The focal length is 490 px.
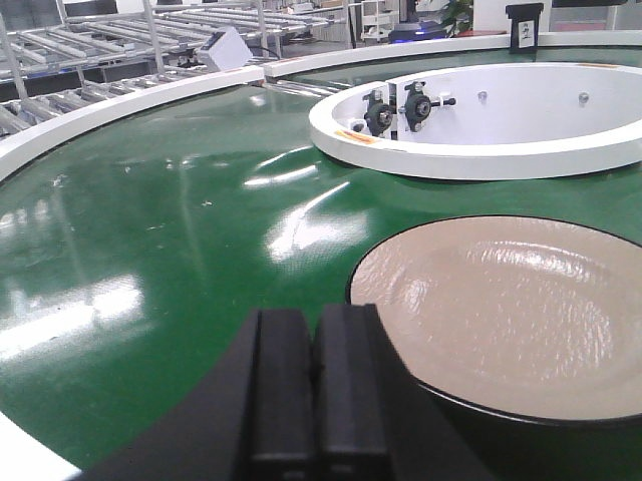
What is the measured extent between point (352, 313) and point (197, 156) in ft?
2.386

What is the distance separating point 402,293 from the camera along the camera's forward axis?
34.2cm

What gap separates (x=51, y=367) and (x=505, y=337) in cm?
30.6

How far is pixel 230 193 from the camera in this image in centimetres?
63.5

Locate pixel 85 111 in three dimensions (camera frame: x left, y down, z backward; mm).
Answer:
(467, -225, -1036)

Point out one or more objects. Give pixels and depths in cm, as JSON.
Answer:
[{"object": "disk", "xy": [512, 312], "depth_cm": 31.8}]

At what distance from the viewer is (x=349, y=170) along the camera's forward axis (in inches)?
26.52

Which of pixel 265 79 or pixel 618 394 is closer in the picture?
pixel 618 394

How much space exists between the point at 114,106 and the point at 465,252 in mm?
926

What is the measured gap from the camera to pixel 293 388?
90 millimetres

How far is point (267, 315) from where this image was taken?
111 mm

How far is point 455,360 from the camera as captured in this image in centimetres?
28.1

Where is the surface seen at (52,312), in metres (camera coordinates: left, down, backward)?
(0.217, 0.078, -0.419)

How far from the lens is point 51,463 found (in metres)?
0.272

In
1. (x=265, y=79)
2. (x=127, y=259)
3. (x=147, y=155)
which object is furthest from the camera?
(x=265, y=79)

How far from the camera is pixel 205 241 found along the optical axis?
0.518 m

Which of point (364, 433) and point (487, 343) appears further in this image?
point (487, 343)

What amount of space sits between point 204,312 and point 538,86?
906mm
